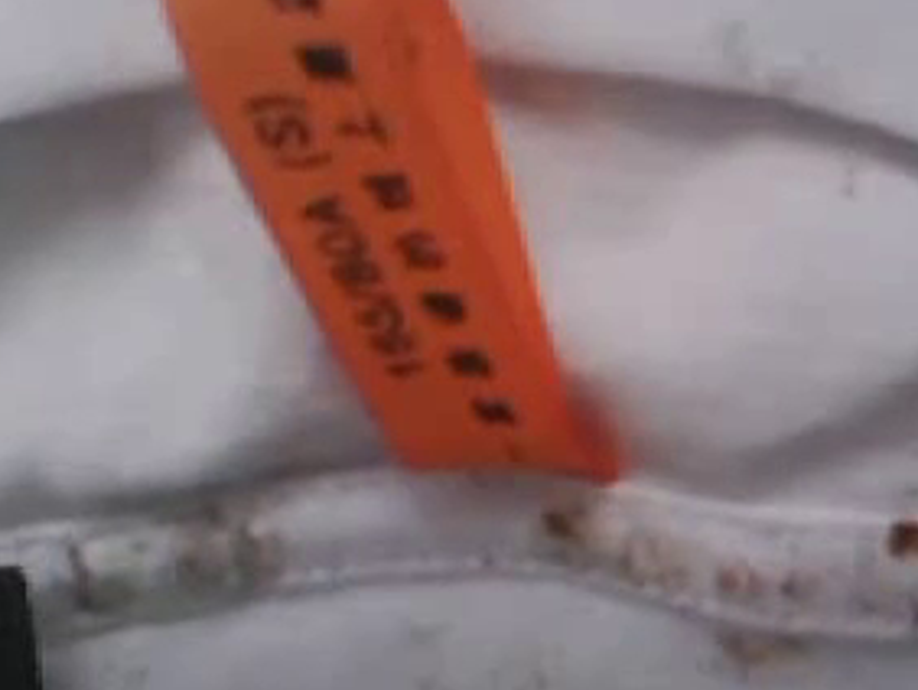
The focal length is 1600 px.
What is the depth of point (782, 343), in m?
0.121
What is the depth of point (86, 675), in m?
0.139
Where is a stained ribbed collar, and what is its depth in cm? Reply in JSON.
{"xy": [704, 593], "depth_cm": 12.9}
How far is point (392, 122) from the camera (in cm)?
10.5
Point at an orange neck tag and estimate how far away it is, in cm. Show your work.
Pixel: (362, 174)
Endpoints: (272, 226), (492, 136)
Size in the image = √((492 - 272)² + (226 - 136)²) = 238 px
Physical size ≈ 1.6 cm
Distance from the camera = focal length · physical size / size in the image = 1600 · 1.6 / 238 = 10.8 cm
